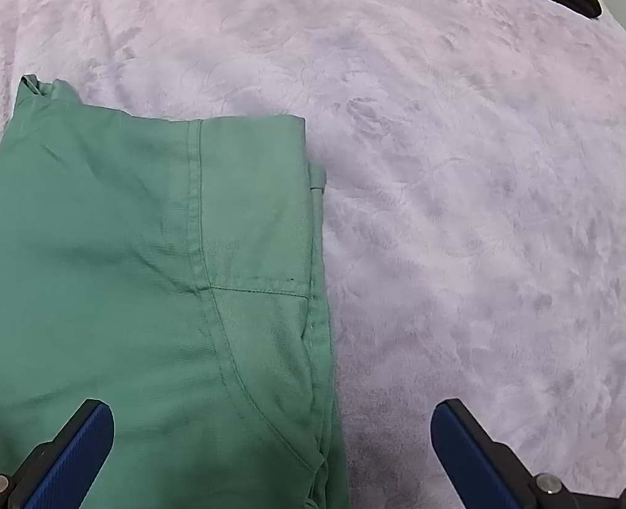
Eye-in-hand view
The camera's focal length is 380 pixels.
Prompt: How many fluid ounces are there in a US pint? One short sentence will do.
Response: There are 16 US fluid ounces in a US pint.

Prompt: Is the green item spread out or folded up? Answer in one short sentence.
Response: It looks folded, with layers stacked along its right side.

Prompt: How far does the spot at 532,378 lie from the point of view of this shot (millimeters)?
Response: 222 millimeters.

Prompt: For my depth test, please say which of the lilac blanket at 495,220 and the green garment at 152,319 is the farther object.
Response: The lilac blanket.

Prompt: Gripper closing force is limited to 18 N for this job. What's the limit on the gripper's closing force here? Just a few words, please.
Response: 18 N

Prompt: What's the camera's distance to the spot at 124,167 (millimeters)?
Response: 198 millimeters.

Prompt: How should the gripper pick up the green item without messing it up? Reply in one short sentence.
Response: Pinch it gently through all its layers and lift slowly, keeping it level.

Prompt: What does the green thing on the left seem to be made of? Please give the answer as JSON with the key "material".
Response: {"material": "woven fabric"}

